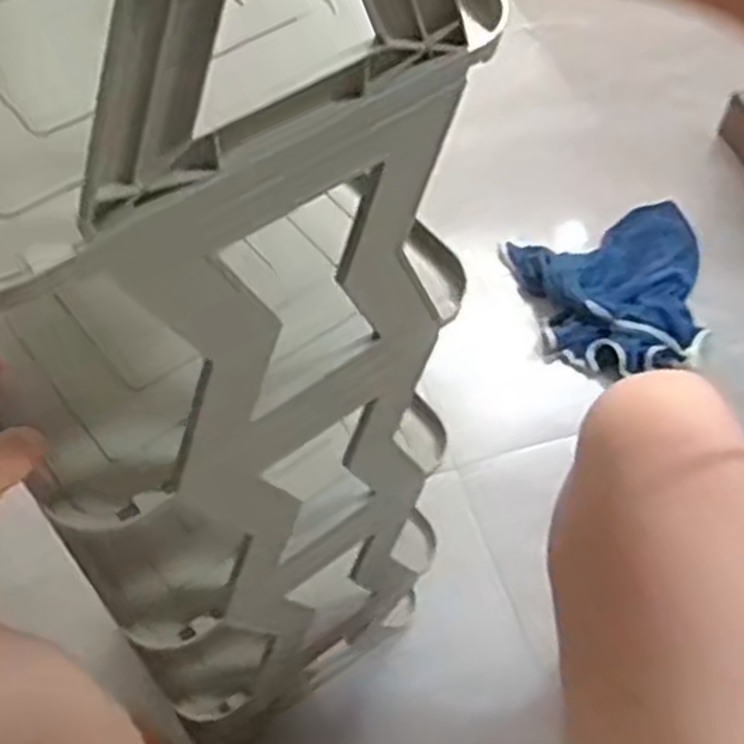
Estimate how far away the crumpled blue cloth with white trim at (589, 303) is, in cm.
114.2
